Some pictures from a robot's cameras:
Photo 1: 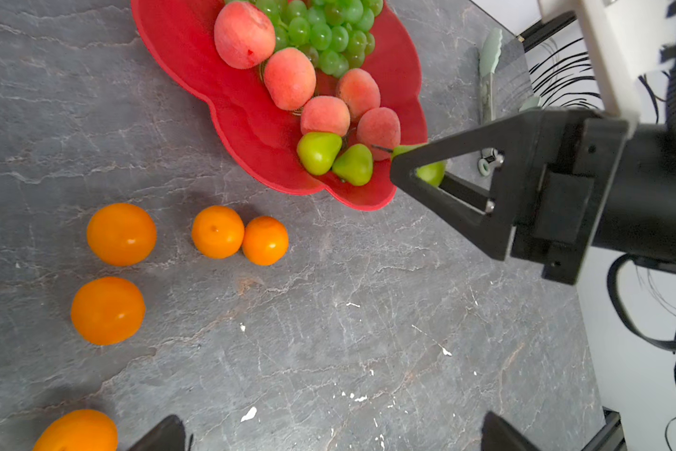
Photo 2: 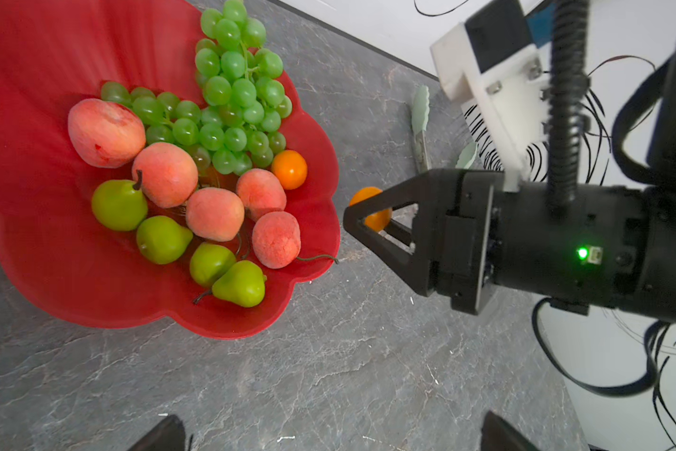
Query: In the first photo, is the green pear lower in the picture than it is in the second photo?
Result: no
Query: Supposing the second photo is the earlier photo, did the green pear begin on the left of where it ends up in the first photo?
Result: yes
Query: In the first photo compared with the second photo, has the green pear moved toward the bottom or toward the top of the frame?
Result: toward the top
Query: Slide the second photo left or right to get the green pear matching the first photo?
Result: right
